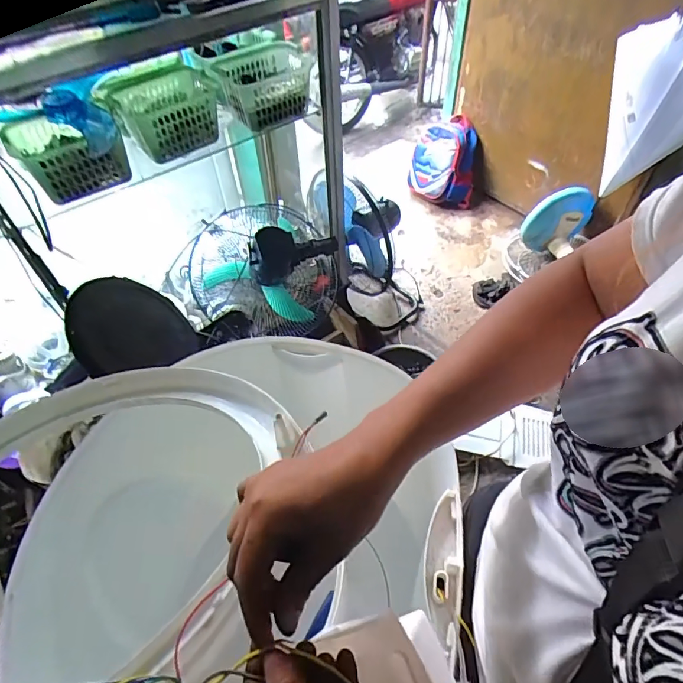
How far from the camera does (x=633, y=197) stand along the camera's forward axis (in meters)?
1.642

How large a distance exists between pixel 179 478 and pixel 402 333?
3.495 ft

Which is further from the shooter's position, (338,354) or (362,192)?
(362,192)

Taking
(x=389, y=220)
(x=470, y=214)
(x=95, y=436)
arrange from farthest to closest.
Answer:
(x=470, y=214) > (x=389, y=220) > (x=95, y=436)

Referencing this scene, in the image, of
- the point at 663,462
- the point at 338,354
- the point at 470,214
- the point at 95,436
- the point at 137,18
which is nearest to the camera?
the point at 663,462

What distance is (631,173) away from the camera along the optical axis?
5.079 ft

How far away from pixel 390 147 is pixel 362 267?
1043mm

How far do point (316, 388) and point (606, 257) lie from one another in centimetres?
47.7

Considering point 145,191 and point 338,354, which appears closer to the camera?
point 338,354

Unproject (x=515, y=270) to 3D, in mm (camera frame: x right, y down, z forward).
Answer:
(659, -269, 1767)

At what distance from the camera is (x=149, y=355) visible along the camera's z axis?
1.038 metres

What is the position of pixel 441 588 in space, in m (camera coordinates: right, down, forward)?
(0.109, 0.270, 0.510)

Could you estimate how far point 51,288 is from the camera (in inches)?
37.76

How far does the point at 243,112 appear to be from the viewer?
1064 millimetres

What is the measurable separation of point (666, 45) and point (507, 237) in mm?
777

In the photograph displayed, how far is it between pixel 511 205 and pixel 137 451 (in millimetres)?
1863

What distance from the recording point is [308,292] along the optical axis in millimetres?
1559

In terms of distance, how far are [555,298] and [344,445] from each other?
0.638 ft

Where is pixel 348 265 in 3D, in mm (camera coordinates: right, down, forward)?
(23, -262, 1611)

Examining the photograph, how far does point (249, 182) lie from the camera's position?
141.8 cm

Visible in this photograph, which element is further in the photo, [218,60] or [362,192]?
[362,192]

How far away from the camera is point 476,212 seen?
6.825ft

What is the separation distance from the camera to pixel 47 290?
3.230ft
